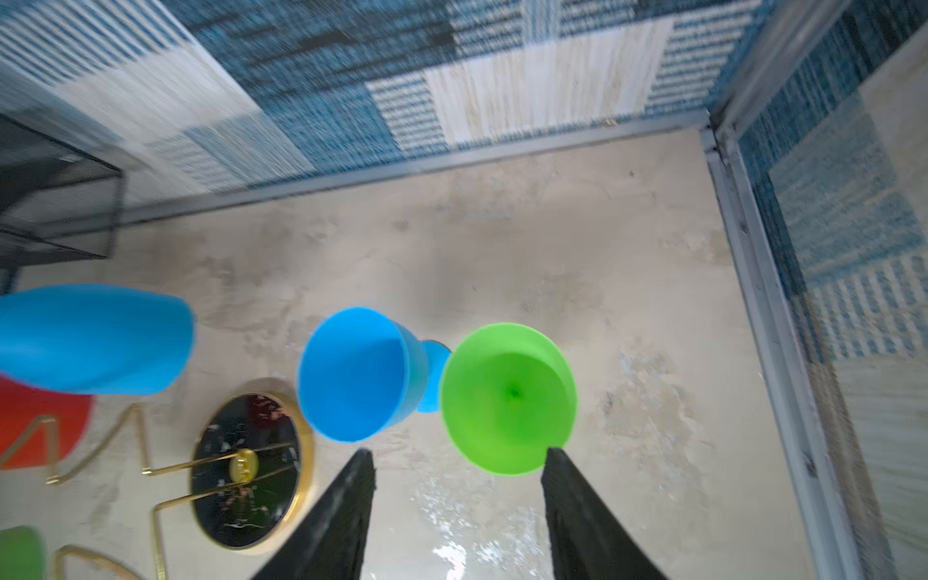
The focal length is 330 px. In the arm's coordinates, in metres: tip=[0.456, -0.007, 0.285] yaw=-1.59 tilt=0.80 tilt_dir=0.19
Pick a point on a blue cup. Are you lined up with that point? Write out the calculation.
Blue cup: pixel (88, 339)
Going straight down, the gripper lands at: (509, 418)
Error right in the picture: about -0.273 m
Error up in the picture: about 0.057 m
Picture right, in the arm's axes = (cos(yaw), sin(yaw)) = (cos(-1.59), sin(-1.59)) = (-0.019, -1.000)
Picture up, in the arm's axes = (-sin(yaw), cos(yaw)) = (1.000, -0.019)
Move = error right * picture right + error up * picture up = -0.273 * (-0.019, -1.000) + 0.057 * (1.000, -0.019) = (0.062, 0.272) m
New position = tip + move = (0.456, -0.007) + (0.062, 0.272) = (0.518, 0.265) m
Distance to move = sqrt(0.062^2 + 0.272^2) = 0.279 m
Lined up (within 0.02 m)? 0.279 >= 0.02, so no
